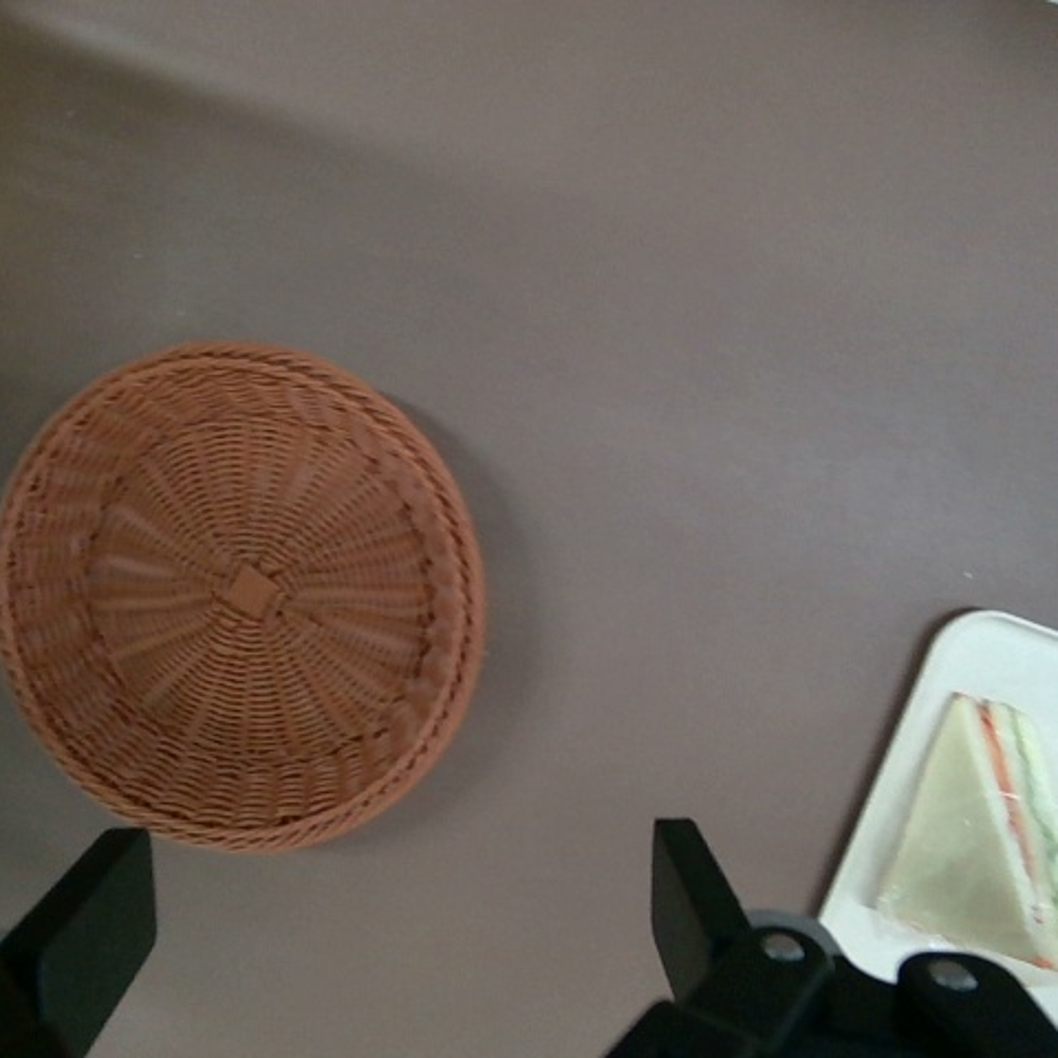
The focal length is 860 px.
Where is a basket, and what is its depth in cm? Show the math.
Pixel: (236, 571)
Opposite edges: (236, 344), (236, 849)
Apparent span = 849 − 344 = 505 px
Actual span ≈ 29.2 cm
Depth = focal length × actual span ÷ apparent span = 860 × 29.2 ÷ 505 = 49.7 cm
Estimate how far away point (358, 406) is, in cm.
46.9
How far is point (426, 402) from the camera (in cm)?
52.4
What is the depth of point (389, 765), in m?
0.498
